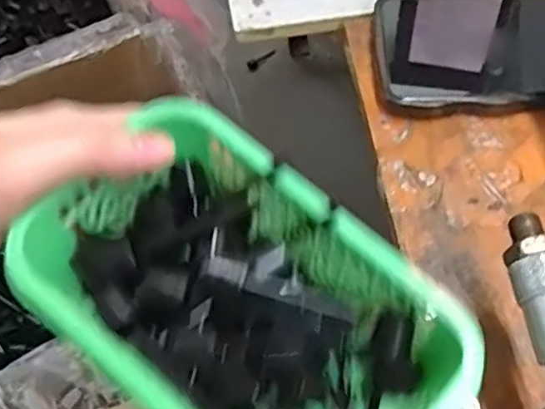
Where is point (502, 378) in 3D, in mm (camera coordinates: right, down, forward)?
(111, 84, 300)

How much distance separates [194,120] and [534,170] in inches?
7.52

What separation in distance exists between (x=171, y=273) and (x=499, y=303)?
17.0 centimetres

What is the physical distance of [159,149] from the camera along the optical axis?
0.26 metres

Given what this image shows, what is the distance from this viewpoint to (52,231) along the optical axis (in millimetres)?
257

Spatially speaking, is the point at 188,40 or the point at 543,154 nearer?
the point at 543,154

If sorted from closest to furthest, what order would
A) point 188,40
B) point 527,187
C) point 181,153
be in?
point 181,153, point 527,187, point 188,40

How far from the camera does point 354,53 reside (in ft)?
1.28

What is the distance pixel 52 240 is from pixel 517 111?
0.826 ft

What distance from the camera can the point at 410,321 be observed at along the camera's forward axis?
0.763 feet

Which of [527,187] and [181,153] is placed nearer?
[181,153]

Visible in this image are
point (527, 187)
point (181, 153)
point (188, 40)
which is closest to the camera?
point (181, 153)

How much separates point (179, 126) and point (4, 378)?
16.45 inches

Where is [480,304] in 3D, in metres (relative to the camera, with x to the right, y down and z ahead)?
(0.104, 0.050, 0.318)

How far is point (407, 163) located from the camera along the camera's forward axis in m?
0.36

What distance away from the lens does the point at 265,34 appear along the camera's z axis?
1.353 feet

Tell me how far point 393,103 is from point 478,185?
2.54 inches

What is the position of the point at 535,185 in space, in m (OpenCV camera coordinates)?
(0.142, -0.011, 0.344)

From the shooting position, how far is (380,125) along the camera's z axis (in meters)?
0.37

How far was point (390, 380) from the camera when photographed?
9.78 inches

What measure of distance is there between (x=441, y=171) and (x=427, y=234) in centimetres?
3.9

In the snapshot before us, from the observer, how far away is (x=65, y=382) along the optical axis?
583 mm

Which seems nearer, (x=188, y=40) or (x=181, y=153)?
(x=181, y=153)
